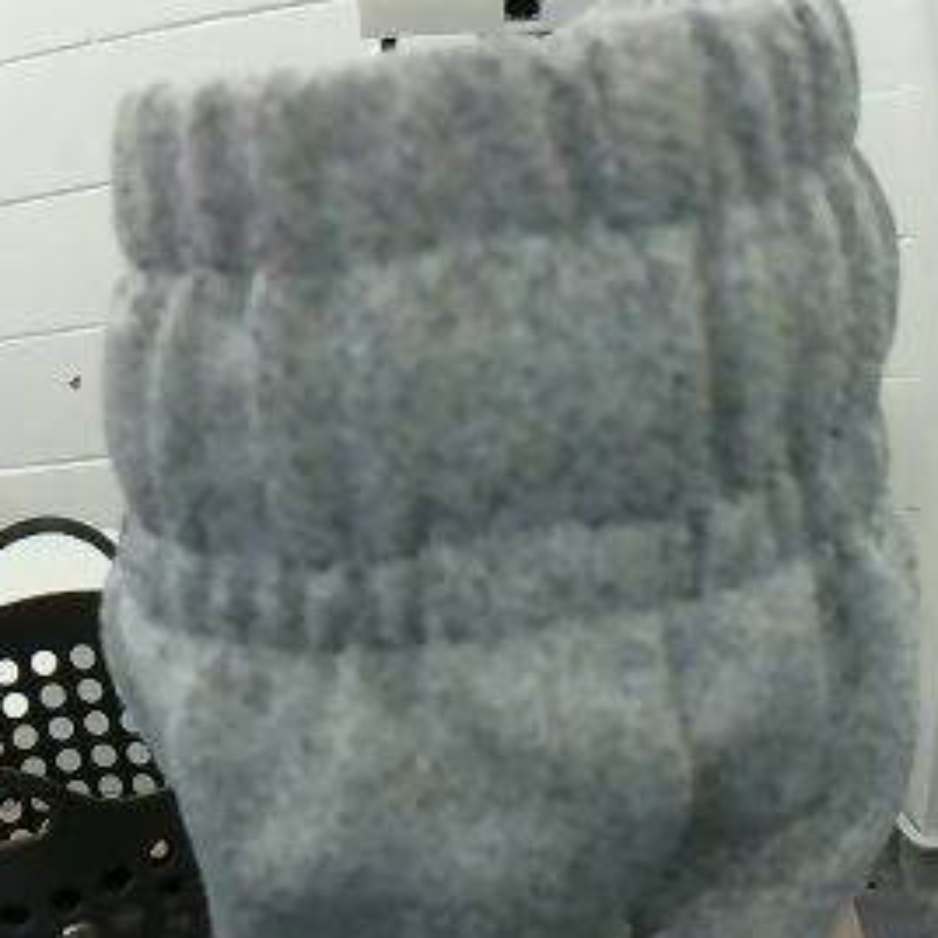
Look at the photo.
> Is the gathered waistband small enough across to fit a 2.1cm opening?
Nope.
